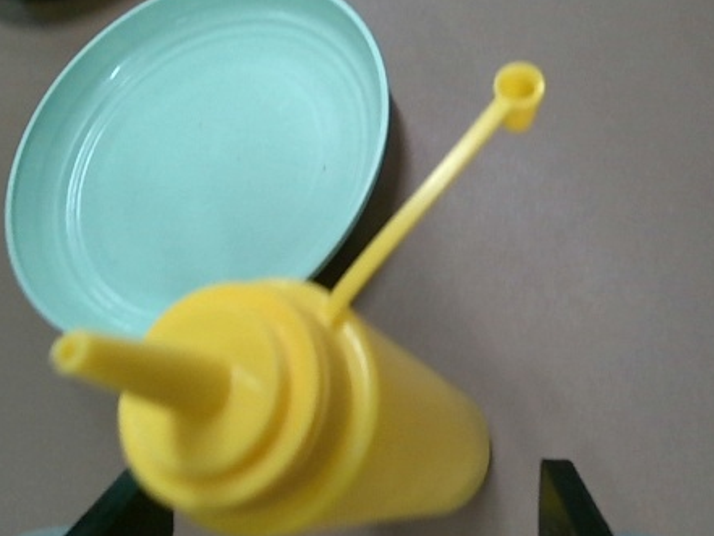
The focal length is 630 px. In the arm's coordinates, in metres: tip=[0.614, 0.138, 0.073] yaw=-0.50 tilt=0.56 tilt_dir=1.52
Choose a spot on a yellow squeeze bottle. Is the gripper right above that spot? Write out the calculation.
Yellow squeeze bottle: pixel (274, 418)
Where the gripper would land: (361, 472)
Offset right in the image ~ 0.011 m (measured parallel to the ground, though from here the point appears left of the landing spot)
Offset up in the image ~ 0.006 m
Image right, in the arm's axes = (cos(yaw), sin(yaw)) = (cos(-0.50), sin(-0.50)) = (0.878, -0.479)
Image up, in the arm's axes = (-sin(yaw), cos(yaw)) = (0.479, 0.878)
Move = offset right * image right + offset up * image up = 0.011 * (0.878, -0.479) + 0.006 * (0.479, 0.878) = (0.013, 0.000) m
Goal = tip + move = (0.614, 0.138) + (0.013, 0.000) = (0.627, 0.138) m
Distance to move = sqrt(0.013**2 + 0.000**2) = 0.013 m
Lined up (within 0.02 m)? 0.013 < 0.02, so yes
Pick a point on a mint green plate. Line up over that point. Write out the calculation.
Mint green plate: pixel (201, 151)
Where the gripper would land: (361, 472)
Offset right in the image ~ -0.110 m
Offset up in the image ~ 0.158 m
Image right, in the arm's axes = (cos(yaw), sin(yaw)) = (cos(-0.50), sin(-0.50)) = (0.878, -0.479)
Image up, in the arm's axes = (-sin(yaw), cos(yaw)) = (0.479, 0.878)
Move = offset right * image right + offset up * image up = -0.110 * (0.878, -0.479) + 0.158 * (0.479, 0.878) = (-0.021, 0.191) m
Goal = tip + move = (0.614, 0.138) + (-0.021, 0.191) = (0.593, 0.329) m
Distance to move = sqrt((-0.021)**2 + 0.191**2) = 0.192 m
Already lined up (within 0.02 m)? 0.192 >= 0.02, so no
